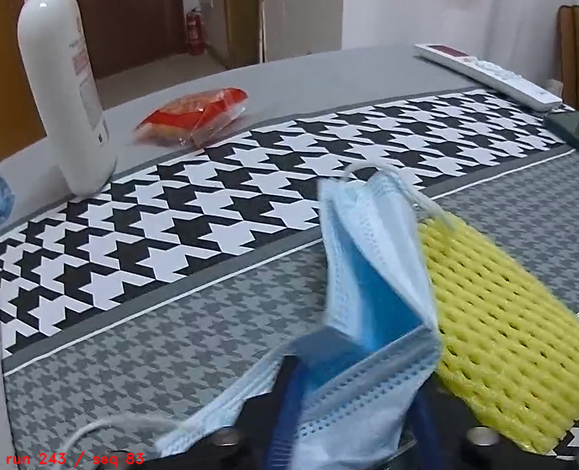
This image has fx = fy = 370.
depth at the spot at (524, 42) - 143 cm
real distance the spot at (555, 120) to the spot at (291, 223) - 26 cm
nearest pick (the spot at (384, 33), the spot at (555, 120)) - the spot at (555, 120)
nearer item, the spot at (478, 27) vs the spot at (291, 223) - the spot at (291, 223)
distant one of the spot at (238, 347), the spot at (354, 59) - the spot at (354, 59)
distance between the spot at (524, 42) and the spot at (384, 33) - 88 cm
